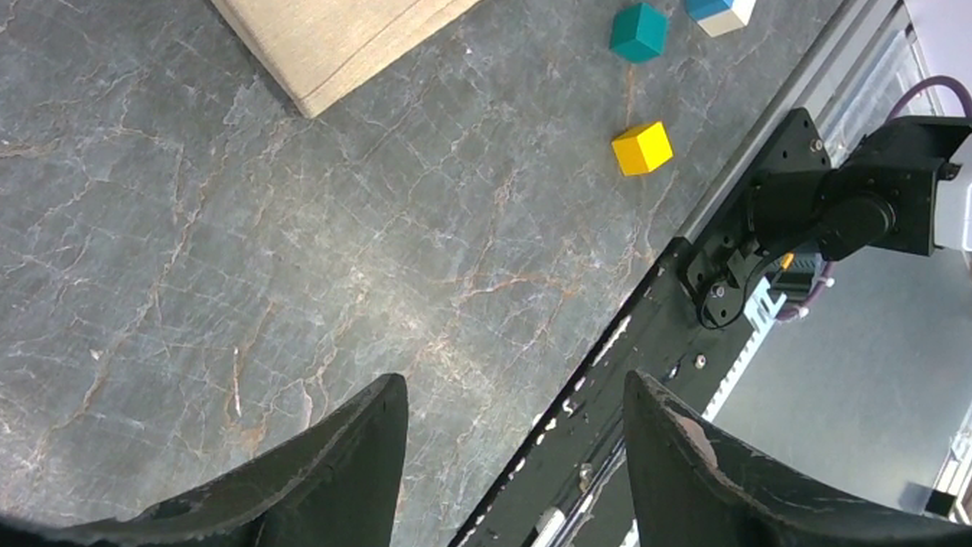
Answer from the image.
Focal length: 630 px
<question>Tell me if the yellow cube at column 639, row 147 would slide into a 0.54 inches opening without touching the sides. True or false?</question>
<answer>false</answer>
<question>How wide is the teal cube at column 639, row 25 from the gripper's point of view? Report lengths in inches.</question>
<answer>1.4</answer>
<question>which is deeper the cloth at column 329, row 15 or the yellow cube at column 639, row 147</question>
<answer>yellow cube</answer>
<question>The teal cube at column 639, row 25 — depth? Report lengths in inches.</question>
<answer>15.5</answer>
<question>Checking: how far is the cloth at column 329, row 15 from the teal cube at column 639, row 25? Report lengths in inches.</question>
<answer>7.6</answer>
